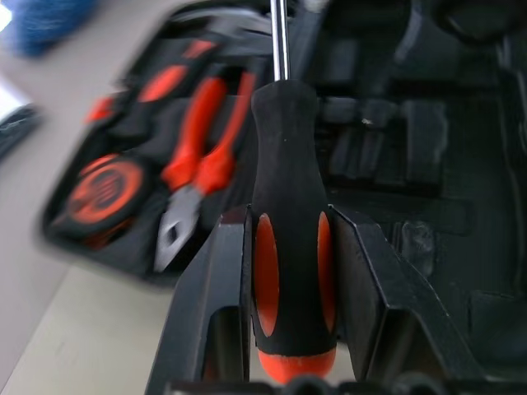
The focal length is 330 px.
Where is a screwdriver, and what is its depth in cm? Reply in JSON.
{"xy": [293, 281], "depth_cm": 8.0}
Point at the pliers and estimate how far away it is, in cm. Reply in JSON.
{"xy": [193, 176], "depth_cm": 20.0}
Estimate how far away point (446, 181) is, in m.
0.170
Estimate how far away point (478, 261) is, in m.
0.147
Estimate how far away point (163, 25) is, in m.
0.298
